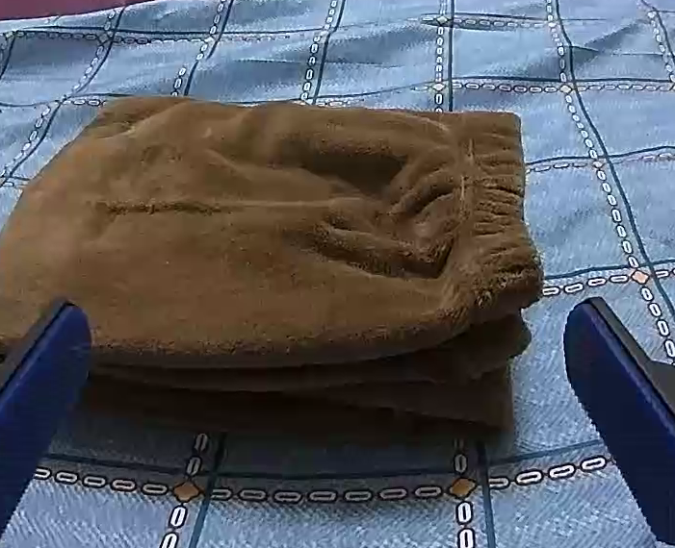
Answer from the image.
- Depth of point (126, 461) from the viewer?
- about 0.282 m
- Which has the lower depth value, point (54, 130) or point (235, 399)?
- point (235, 399)
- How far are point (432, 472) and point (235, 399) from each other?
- about 0.109 m
